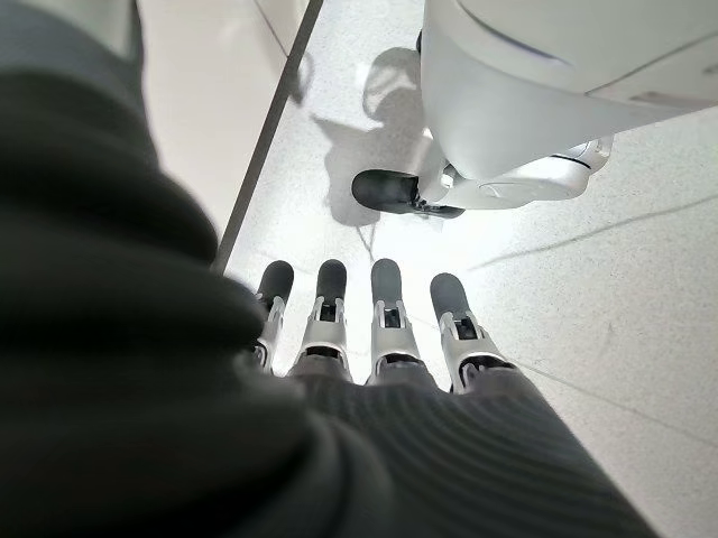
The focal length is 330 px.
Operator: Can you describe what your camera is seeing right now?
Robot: I see a robotic hand with dark-tipped, silver-jointed fingers over a pale speckled surface with thin vein-like lines. A ribbed black part blurs across the left side, and a smooth white casing fills the upper right. A dark strip runs along the edge of the pale surface, and shadows fall near the top.
Operator: Estimate the distance between the camera and the speckled floor at x=628, y=291.
Robot: 45.5 cm
Operator: What's the as-the-crow-flies distance from the spot at x=613, y=233 to the speckled floor at x=628, y=291?
Robot: 8.3 cm
Operator: Find the distance between the spot at x=361, y=50 and the camera.
Robot: 51.3 cm
Operator: Check: the spot at x=613, y=233 nearer than 70 cm to camera?
Robot: yep
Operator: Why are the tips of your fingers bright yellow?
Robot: My fingertips aren't yellow; they're dark grey to black.
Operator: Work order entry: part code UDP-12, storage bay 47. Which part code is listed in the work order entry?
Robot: The part code listed is UDP-12.
